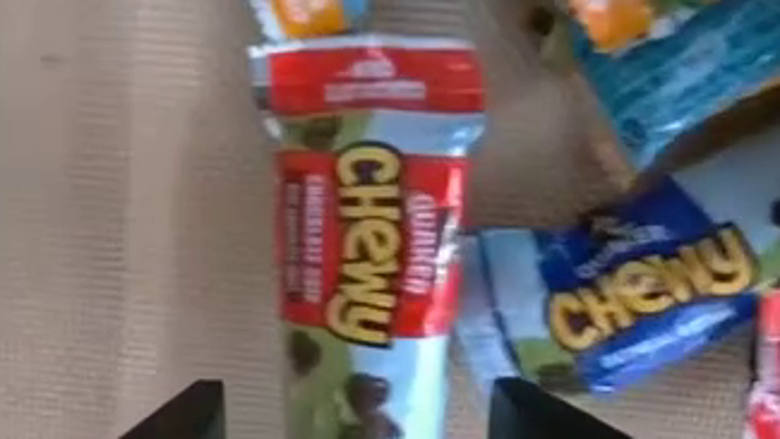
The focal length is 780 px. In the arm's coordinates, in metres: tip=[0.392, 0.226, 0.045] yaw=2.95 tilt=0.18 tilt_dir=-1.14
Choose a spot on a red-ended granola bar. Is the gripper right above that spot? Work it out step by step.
Red-ended granola bar: at (356, 358)
Where the gripper would land: (357, 368)
Gap right in the image ≈ 0.000 m
Gap up in the image ≈ 0.001 m
Image right, in the arm's axes = (cos(yaw), sin(yaw)) = (cos(2.95), sin(2.95)) = (-0.982, 0.190)
Image up, in the arm's axes = (-sin(yaw), cos(yaw)) = (-0.190, -0.982)
Move = gap right × image right + gap up × image up = 0.000 × (-0.982, 0.190) + 0.001 × (-0.190, -0.982) = (0.000, -0.001) m
Goal = tip + move = (0.392, 0.226) + (0.000, -0.001) = (0.392, 0.225) m
Distance to move = √(0.000² + (-0.001)²) = 0.001 m
Lined up (within 0.02 m)? 0.001 < 0.02, so yes
